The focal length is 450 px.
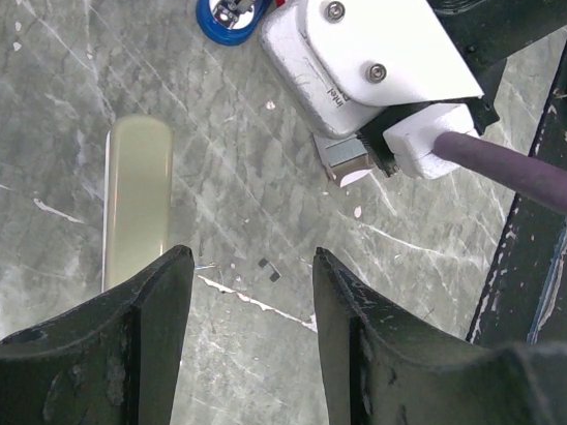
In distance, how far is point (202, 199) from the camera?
268mm

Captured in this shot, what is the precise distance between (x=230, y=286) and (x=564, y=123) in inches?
13.22

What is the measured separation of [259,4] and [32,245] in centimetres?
19.2

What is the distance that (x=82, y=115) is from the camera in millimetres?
239

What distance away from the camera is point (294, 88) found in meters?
0.129

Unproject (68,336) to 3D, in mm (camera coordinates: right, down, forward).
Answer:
(-36, 21, 74)

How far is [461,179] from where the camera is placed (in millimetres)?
354

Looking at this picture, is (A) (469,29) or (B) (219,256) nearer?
(A) (469,29)

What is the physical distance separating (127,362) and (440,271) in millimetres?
301

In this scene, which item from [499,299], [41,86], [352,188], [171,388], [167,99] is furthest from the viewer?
[499,299]

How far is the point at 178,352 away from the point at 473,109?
4.45 inches

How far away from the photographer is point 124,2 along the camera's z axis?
24.8 centimetres

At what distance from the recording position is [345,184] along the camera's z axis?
29.7cm

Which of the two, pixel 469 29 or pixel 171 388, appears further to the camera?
pixel 469 29

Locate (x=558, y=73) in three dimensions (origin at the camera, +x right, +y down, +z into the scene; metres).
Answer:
(0.247, -0.125, 0.403)

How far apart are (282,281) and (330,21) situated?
0.196 m

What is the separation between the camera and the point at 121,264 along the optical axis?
204 millimetres

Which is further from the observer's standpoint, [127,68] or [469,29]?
[127,68]

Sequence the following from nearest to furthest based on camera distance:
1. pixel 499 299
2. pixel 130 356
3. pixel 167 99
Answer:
pixel 130 356, pixel 167 99, pixel 499 299

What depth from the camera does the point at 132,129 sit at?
201mm

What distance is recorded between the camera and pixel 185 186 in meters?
0.264

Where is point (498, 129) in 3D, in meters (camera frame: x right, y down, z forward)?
(0.176, -0.068, 0.369)

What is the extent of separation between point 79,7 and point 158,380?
21.9 centimetres
